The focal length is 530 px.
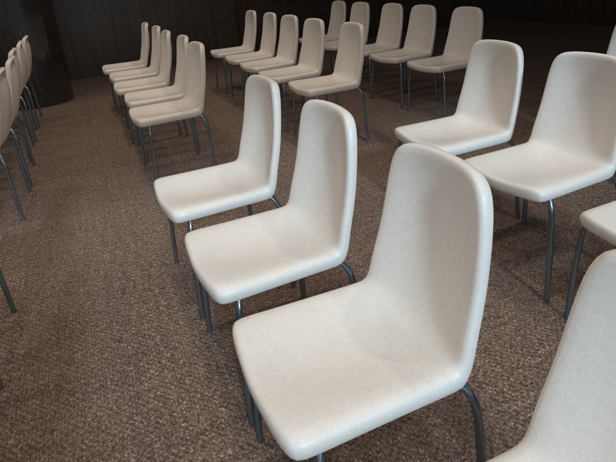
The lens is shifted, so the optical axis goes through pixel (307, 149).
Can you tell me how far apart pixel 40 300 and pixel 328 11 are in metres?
7.79

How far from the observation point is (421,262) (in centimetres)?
136

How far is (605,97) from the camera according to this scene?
86.4 inches

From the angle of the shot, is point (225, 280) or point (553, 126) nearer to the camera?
point (225, 280)

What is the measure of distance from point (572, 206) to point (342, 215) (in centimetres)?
178

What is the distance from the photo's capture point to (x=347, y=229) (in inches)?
65.4

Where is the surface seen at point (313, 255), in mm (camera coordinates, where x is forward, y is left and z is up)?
(1668, -16, -335)

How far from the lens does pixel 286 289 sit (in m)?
2.33

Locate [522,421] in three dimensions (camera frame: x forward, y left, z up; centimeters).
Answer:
(158, -64, -82)

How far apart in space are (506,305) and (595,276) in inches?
53.8

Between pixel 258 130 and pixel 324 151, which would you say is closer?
pixel 324 151

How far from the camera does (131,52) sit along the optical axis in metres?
8.15

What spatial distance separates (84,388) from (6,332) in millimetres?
587

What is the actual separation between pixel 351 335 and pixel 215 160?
8.27ft

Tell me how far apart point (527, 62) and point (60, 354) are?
6.10 m

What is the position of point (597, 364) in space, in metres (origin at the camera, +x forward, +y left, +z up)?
(0.87, -0.48, -0.36)

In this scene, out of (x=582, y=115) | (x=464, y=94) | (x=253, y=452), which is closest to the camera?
(x=253, y=452)

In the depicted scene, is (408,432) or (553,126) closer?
(408,432)

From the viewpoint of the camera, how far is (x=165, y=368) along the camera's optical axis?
192 centimetres

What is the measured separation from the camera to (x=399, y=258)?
1.43m

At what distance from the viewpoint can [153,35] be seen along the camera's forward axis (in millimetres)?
5362

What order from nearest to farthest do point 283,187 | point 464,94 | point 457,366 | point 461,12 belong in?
point 457,366 < point 464,94 < point 283,187 < point 461,12

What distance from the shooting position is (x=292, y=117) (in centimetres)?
500
